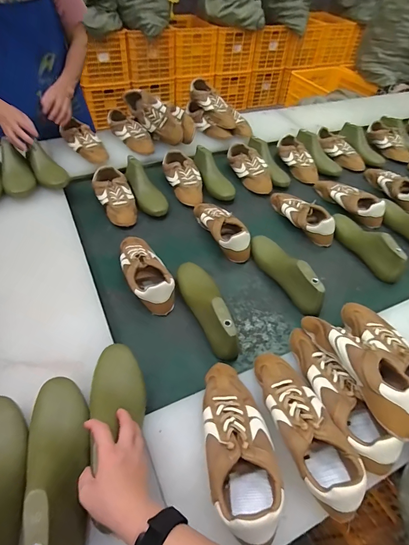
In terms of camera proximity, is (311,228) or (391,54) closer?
(311,228)

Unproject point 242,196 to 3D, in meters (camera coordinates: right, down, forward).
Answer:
(0.133, -0.265, 1.118)

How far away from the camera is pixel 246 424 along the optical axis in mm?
506

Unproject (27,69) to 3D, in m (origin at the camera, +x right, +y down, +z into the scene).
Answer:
(-0.562, -0.645, 1.024)

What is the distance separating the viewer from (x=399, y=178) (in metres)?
1.106

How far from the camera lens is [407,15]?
176.7 centimetres

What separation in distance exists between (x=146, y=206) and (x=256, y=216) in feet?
1.161

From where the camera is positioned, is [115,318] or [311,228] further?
[311,228]

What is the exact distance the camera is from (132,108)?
1.159 m

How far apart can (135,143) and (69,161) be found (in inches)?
10.81

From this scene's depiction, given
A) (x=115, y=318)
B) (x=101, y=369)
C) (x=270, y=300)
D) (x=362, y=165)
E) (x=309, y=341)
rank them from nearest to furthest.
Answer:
(x=101, y=369) → (x=309, y=341) → (x=115, y=318) → (x=270, y=300) → (x=362, y=165)

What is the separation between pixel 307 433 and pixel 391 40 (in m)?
2.317

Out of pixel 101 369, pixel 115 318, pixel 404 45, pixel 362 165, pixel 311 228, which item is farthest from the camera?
pixel 404 45

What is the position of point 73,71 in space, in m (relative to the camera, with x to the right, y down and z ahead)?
(-0.456, -0.699, 1.119)

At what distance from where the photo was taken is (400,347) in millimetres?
577

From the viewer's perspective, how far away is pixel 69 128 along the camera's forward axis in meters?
1.121

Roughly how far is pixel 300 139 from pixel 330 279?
69.5cm

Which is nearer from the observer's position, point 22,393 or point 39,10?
point 22,393

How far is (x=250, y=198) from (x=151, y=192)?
339 millimetres

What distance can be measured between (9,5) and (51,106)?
0.278 metres

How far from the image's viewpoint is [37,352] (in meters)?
0.635

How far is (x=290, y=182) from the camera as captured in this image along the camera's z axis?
116.6 centimetres

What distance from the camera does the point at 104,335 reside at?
26.62 inches
